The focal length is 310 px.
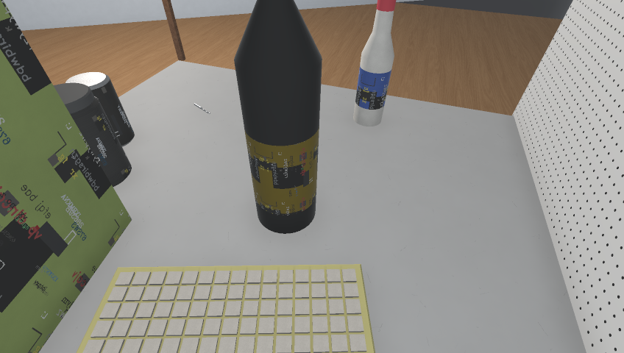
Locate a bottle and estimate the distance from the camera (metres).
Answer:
(375, 68), 0.556 metres

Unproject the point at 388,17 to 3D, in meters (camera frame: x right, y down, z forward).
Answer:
(0.128, -0.265, 0.513)

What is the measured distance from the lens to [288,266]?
0.382 meters

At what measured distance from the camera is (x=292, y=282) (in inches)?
14.35

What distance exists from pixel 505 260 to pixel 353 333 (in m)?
0.236

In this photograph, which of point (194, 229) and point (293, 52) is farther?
point (194, 229)

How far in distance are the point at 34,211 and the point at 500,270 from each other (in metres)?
0.531

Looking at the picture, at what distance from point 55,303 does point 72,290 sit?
0.072 feet

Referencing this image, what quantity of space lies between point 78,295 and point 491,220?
0.557m

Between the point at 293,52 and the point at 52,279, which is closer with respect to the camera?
the point at 293,52

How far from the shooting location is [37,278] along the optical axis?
309 mm

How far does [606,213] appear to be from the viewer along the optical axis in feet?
1.139

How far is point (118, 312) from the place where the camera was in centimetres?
33.7

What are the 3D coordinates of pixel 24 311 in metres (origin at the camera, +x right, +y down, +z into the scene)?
(-0.279, 0.131, 0.299)

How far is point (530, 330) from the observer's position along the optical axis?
1.134ft

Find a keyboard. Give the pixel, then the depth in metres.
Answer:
(232, 310), 0.338 metres

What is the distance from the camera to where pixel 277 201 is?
1.285ft

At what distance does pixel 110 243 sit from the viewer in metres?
0.408

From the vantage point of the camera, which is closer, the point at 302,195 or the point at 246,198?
the point at 302,195
